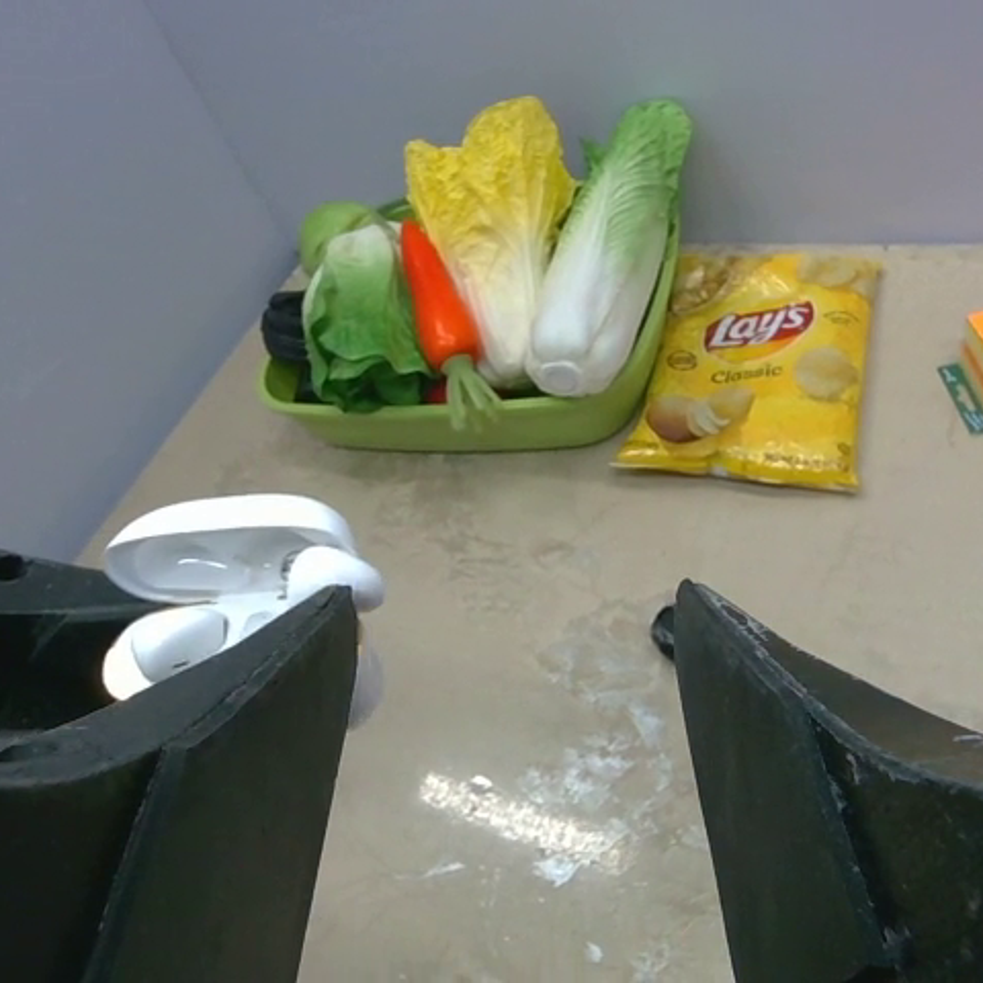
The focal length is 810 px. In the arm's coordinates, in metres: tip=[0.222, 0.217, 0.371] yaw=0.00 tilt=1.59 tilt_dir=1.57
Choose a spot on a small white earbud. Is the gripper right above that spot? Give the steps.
Small white earbud: pixel (318, 568)
Where the gripper would land: (739, 976)
Gap right in the image ≈ -0.034 m
Gap up in the image ≈ 0.006 m
Image right, in the arm's axes = (cos(yaw), sin(yaw)) = (cos(0.00), sin(0.00)) = (1.000, 0.000)
Image up, in the arm's axes = (-sin(yaw), cos(yaw)) = (0.000, 1.000)
Move = gap right × image right + gap up × image up = -0.034 × (1.000, 0.000) + 0.006 × (0.000, 1.000) = (-0.034, 0.006) m
Target = tip + move = (0.222, 0.217) + (-0.034, 0.006) = (0.188, 0.223) m
Length of the move = √((-0.034)² + 0.006²) = 0.035 m
Lined up (within 0.02 m)? 0.035 ≥ 0.02, so no
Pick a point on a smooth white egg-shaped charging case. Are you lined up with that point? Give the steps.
Smooth white egg-shaped charging case: pixel (236, 562)
Where the gripper would land: (739, 976)
Gap right in the image ≈ -0.056 m
Gap up in the image ≈ 0.015 m
Image right, in the arm's axes = (cos(yaw), sin(yaw)) = (cos(0.00), sin(0.00)) = (1.000, 0.000)
Image up, in the arm's axes = (-sin(yaw), cos(yaw)) = (0.000, 1.000)
Move = gap right × image right + gap up × image up = -0.056 × (1.000, 0.000) + 0.015 × (0.000, 1.000) = (-0.056, 0.015) m
Target = tip + move = (0.222, 0.217) + (-0.056, 0.015) = (0.166, 0.232) m
Length of the move = √((-0.056)² + 0.015²) = 0.058 m
Lined up (within 0.02 m)? 0.058 ≥ 0.02, so no
